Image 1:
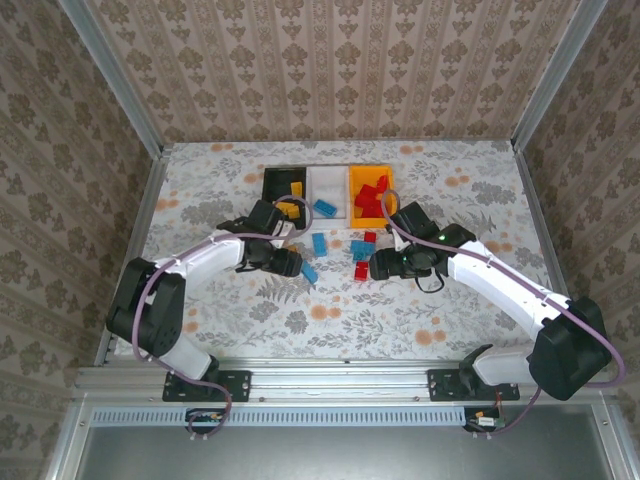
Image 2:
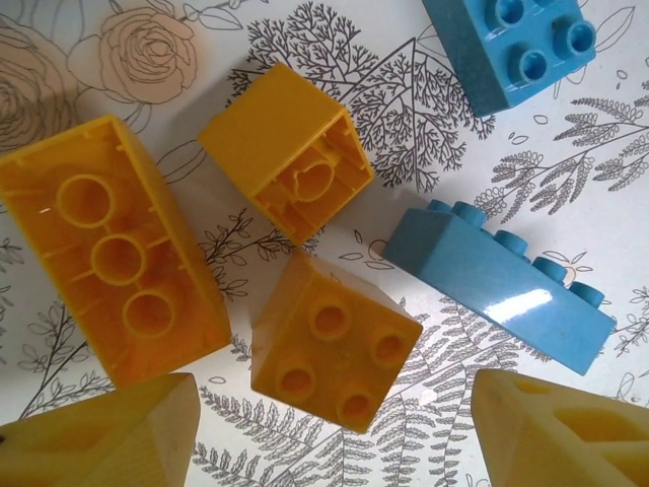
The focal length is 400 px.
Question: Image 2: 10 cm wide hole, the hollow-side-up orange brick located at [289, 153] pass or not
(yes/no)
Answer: yes

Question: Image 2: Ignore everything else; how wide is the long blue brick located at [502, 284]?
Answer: 2.4 cm

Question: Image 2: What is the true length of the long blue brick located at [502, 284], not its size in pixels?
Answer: 6.9 cm

